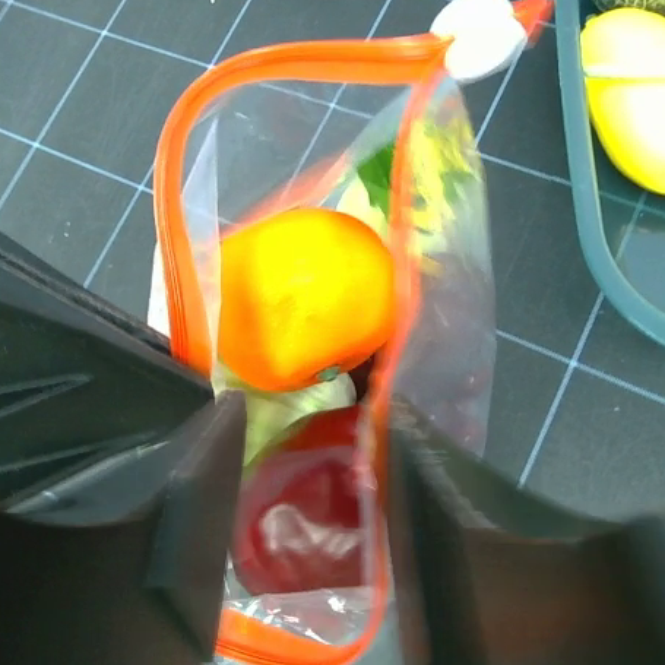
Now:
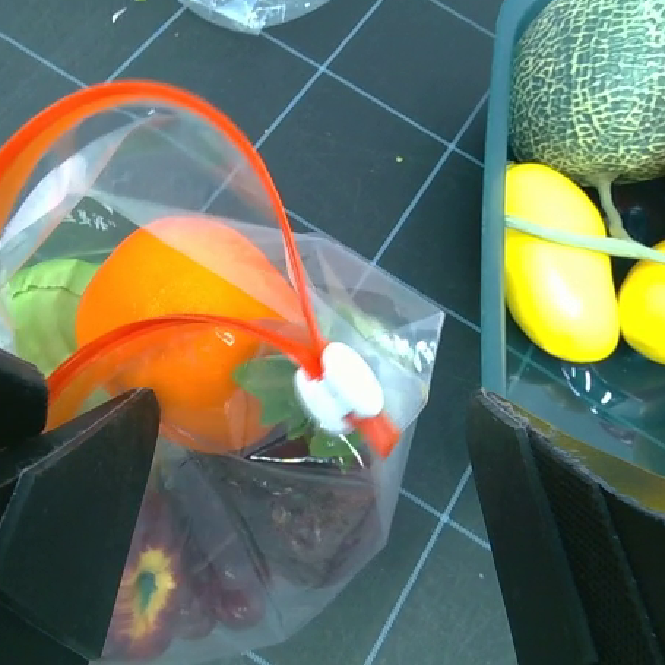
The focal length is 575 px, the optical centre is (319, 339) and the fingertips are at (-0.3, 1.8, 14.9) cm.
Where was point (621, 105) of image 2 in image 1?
out of view
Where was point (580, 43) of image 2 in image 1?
out of view
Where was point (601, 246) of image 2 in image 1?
out of view
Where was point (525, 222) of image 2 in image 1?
[607, 69]
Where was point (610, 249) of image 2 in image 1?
out of view
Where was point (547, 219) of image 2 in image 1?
[633, 60]
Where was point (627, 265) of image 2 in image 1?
out of view
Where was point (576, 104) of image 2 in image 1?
out of view
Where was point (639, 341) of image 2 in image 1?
out of view
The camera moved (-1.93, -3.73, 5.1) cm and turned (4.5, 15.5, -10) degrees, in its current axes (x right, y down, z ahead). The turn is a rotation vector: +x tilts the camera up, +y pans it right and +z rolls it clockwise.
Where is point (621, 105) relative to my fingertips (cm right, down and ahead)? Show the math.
Match in image 1: out of view, so can't triangulate
Depth ~ 28.9 cm
Right of the camera ~ 15.4 cm
Down from the camera ~ -11.9 cm
Offset = (right, down, depth) - fingertips = (15.4, -11.9, 28.9) - (-0.3, 1.8, 14.9) = (15.7, -13.7, 14.0) cm
Is that point where the fingertips would close? no
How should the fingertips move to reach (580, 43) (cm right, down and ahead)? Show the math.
Match in image 1: out of view, so can't triangulate
Depth ~ 29.2 cm
Right of the camera ~ 13.5 cm
Down from the camera ~ -15.3 cm
Offset = (right, down, depth) - fingertips = (13.5, -15.3, 29.2) - (-0.3, 1.8, 14.9) = (13.8, -17.1, 14.3) cm
Is that point where the fingertips would close? no
